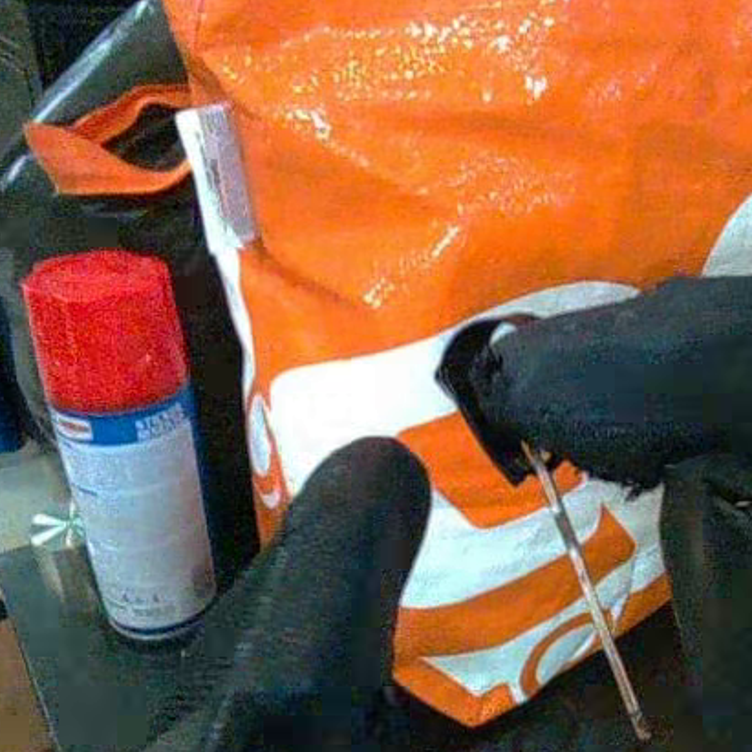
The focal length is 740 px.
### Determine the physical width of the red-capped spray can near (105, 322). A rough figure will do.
6 centimetres

